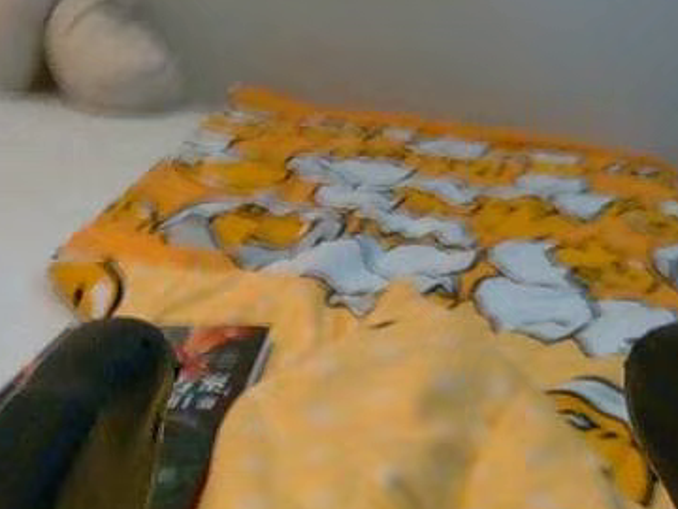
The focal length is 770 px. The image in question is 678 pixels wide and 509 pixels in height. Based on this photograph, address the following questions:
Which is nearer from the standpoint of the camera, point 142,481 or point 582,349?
point 142,481

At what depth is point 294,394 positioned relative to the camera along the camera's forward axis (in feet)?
1.09

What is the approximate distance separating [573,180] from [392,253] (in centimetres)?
49.2

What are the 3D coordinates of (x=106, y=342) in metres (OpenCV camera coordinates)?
(-0.028, 0.010, 0.091)

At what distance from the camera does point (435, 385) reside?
1.105ft

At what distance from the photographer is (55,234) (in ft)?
2.34

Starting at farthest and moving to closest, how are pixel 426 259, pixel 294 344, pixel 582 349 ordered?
pixel 426 259, pixel 582 349, pixel 294 344

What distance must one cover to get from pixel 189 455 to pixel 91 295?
23.0 centimetres

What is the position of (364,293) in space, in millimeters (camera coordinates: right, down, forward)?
(20, 33, 636)

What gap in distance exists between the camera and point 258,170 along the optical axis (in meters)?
0.95

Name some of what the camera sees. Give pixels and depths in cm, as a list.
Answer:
- bunched blanket (460, 460): 31.5 cm
- book (194, 408): 40.6 cm

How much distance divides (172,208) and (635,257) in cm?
48.6

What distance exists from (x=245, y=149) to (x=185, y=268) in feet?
1.42

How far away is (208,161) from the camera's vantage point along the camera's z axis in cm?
96.4

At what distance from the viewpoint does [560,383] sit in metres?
0.51

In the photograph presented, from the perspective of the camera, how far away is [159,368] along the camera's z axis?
0.10m

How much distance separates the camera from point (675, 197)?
1.10m

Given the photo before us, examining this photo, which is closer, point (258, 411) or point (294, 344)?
point (258, 411)
